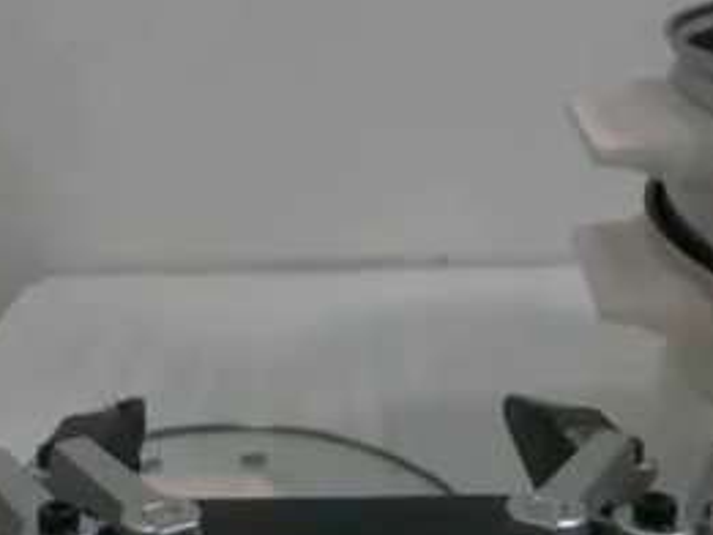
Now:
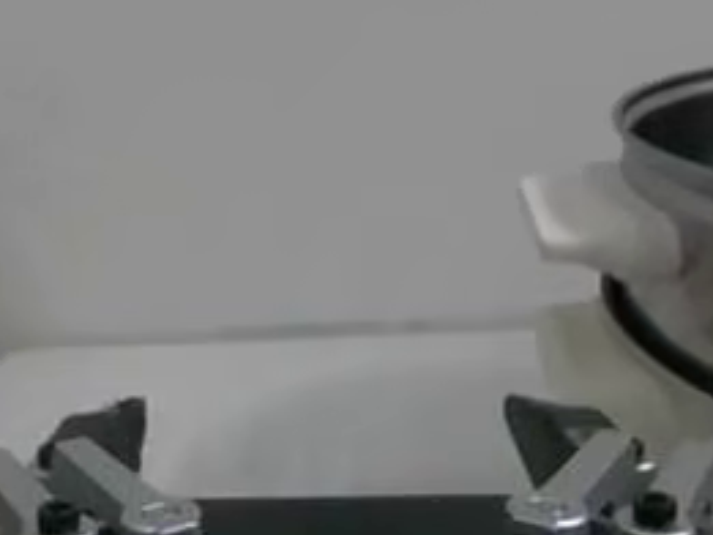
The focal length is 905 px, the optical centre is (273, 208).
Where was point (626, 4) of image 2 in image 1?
out of view
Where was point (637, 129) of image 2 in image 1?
[692, 41]
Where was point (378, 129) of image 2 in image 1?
[411, 61]
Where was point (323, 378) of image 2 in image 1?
[350, 307]
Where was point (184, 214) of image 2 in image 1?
[214, 143]
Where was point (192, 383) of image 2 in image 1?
[220, 309]
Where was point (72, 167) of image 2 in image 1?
[103, 94]
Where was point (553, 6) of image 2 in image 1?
out of view
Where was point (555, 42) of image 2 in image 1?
out of view
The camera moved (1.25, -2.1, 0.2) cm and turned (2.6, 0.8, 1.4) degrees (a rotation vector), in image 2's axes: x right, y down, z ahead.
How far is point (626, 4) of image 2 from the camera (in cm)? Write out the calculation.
Same point in image 1: out of view, so can't triangulate
Depth by eye ≈ 61.1 cm
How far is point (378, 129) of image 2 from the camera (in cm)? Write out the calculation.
Same point in image 1: (411, 61)
Lens distortion: small
Corrected for the turn = (411, 61) rotated by (-2.6, -0.8, -1.4) degrees = (394, 100)
Disparity in y = 100 - 129 = -29 px
Pixels from centre = 100 - 208 = -108 px
Depth = (focal length · move down - pixels from centre · move ahead) / disparity = (905 · (-2.1) - (-108) · 0.2) / (-29) = (-1900.5 - (-21.6)) / (-29) = -1878.9 / (-29) = 64.8 cm
